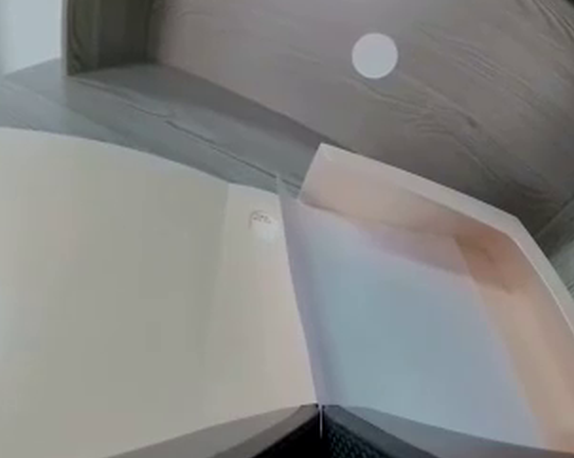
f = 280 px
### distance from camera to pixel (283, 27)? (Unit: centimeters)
Looks like 30.3 centimeters.

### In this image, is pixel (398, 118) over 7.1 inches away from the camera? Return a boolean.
True

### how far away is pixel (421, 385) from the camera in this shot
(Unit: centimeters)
Somewhere near 15.0 centimeters.

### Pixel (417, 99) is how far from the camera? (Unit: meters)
The depth is 0.292 meters.

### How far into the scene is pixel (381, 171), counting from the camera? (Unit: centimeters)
About 20.8 centimeters from the camera.

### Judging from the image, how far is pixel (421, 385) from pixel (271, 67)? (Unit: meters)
approx 0.366 meters

